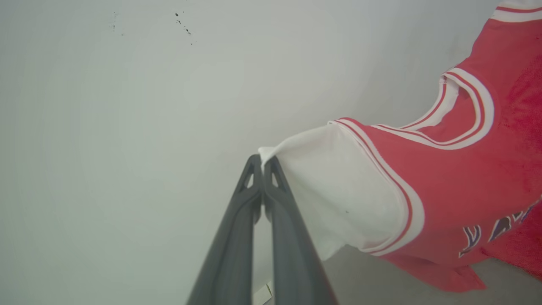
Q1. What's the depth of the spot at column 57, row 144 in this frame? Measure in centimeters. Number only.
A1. 30.2

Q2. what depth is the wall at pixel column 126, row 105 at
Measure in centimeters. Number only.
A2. 31.8

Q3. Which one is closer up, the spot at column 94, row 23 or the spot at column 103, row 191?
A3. spot at column 94, row 23

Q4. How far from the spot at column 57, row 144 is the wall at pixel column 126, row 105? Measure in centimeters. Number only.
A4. 11.9

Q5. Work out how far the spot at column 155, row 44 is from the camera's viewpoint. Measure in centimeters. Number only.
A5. 30.6

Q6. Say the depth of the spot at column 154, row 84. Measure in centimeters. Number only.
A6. 32.1

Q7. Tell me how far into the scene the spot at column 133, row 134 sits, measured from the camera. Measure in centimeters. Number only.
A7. 33.4

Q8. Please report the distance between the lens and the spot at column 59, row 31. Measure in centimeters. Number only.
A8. 26.5

